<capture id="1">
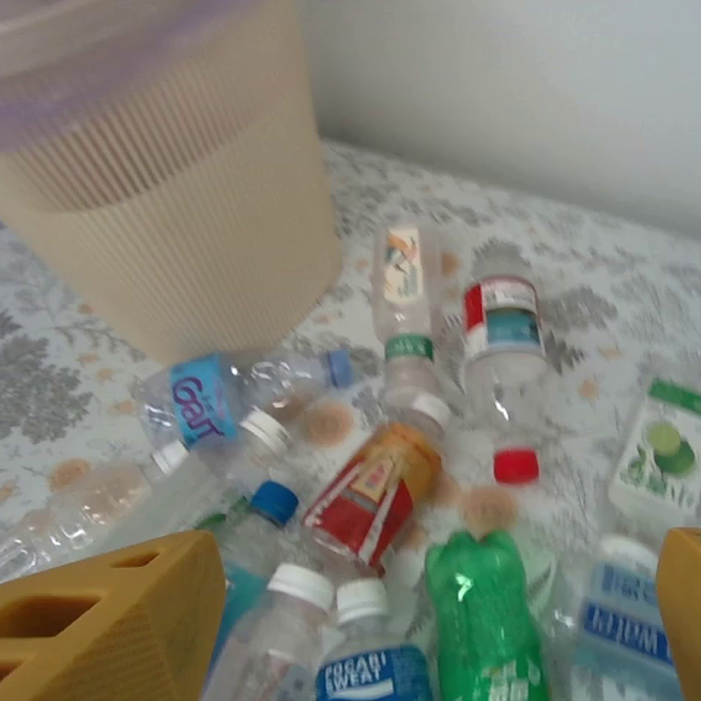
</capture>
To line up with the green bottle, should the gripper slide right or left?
Right

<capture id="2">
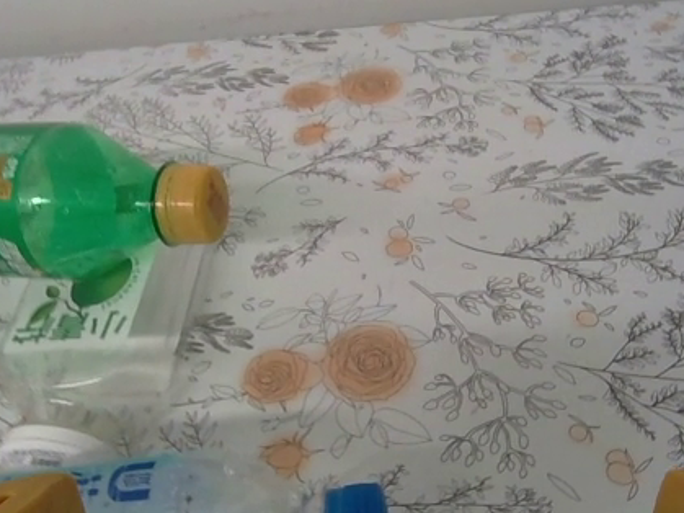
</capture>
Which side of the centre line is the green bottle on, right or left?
Left

